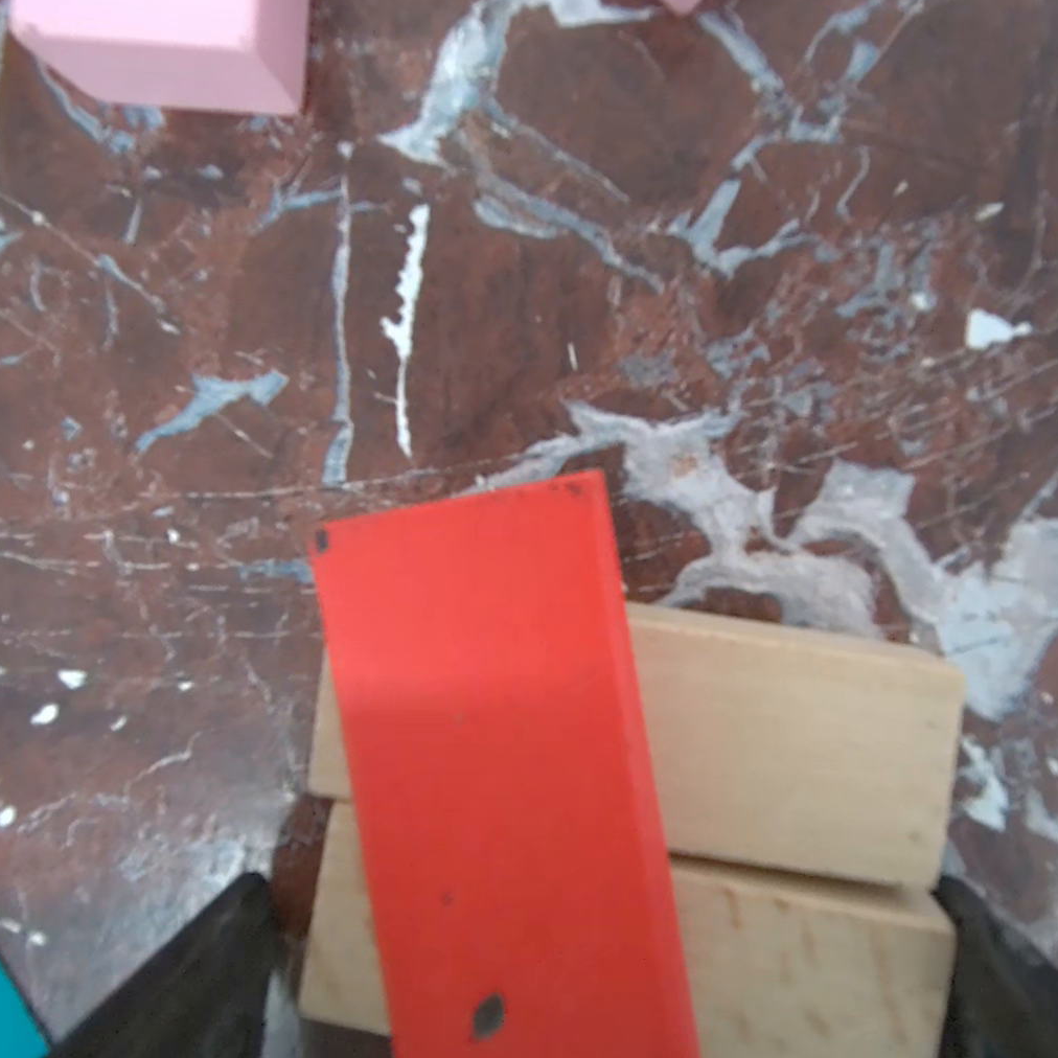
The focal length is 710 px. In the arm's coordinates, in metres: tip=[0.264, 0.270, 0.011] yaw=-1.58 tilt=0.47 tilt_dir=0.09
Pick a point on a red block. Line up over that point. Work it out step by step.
Red block: at (511, 784)
Spot straight below the gripper: (580, 908)
Error right in the image ≈ -0.004 m
Error up in the image ≈ 0.026 m
Image right, in the arm's axes = (cos(yaw), sin(yaw)) = (cos(-1.58), sin(-1.58)) = (-0.009, -1.000)
Image up, in the arm's axes = (-sin(yaw), cos(yaw)) = (1.000, -0.009)
Move = error right × image right + error up × image up = -0.004 × (-0.009, -1.000) + 0.026 × (1.000, -0.009) = (0.026, 0.004) m
New position = tip + move = (0.264, 0.270) + (0.026, 0.004) = (0.290, 0.274) m
Distance to move = √(0.026² + 0.004²) = 0.026 m
Already lined up (within 0.02 m)? 0.026 ≥ 0.02, so no
